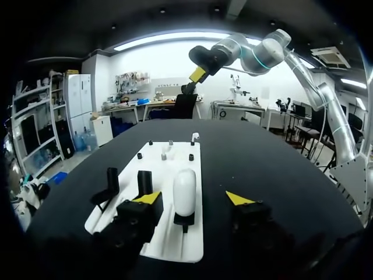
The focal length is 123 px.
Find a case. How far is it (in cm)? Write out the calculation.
Pixel: (185, 189)
Endpoints: (173, 192), (196, 192)
Size in pixels = 196 - 173 = 23 px
True size ≈ 2.2 cm
Depth = focal length × true size / size in pixels = 123 × 2.2 / 23 = 11.8 cm
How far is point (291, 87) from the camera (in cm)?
245.8
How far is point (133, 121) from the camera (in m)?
3.025
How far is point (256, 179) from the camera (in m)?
0.215
